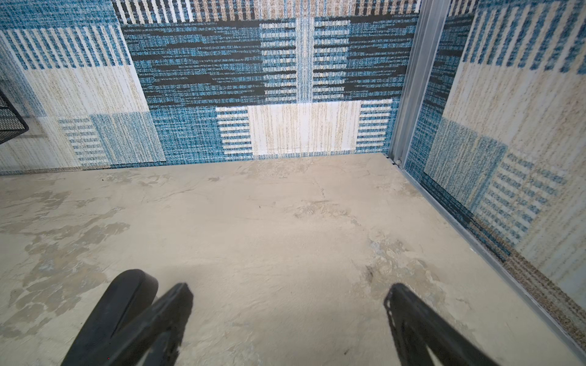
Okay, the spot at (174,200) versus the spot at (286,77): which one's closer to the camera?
The spot at (174,200).
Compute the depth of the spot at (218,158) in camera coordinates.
About 507 millimeters.
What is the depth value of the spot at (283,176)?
About 411 millimeters.
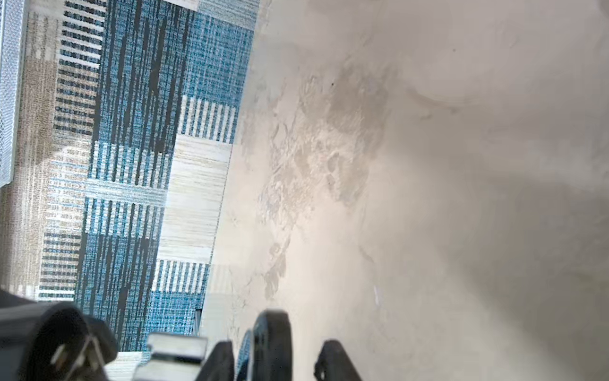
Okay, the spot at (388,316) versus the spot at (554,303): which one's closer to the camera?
The spot at (554,303).
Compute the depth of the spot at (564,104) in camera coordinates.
About 100 millimeters.
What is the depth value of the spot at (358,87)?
About 205 millimeters.
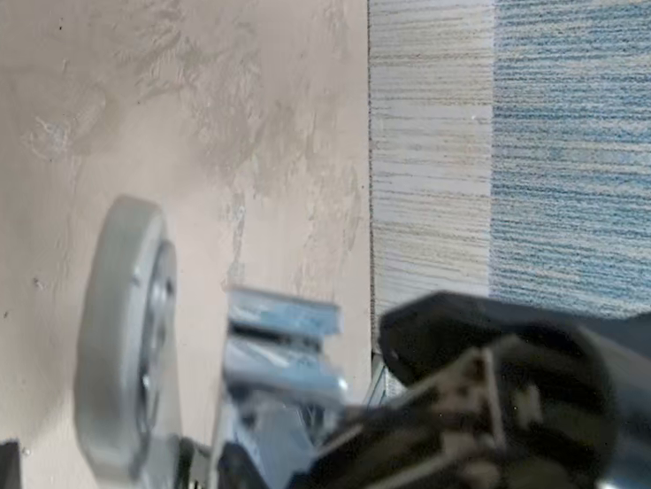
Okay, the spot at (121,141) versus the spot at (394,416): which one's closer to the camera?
The spot at (394,416).
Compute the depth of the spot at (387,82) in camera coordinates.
About 666 millimeters.
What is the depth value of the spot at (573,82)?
About 621 millimeters.
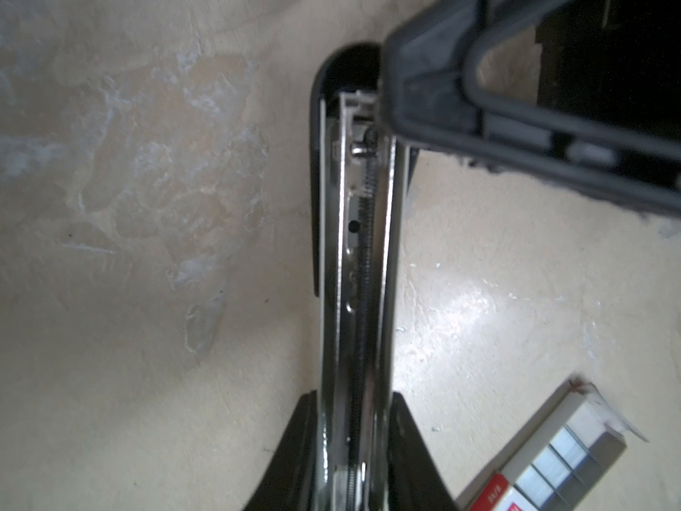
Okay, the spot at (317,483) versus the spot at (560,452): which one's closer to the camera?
The spot at (317,483).
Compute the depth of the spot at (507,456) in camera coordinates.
About 150 millimeters.
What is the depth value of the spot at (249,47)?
About 114 millimeters.
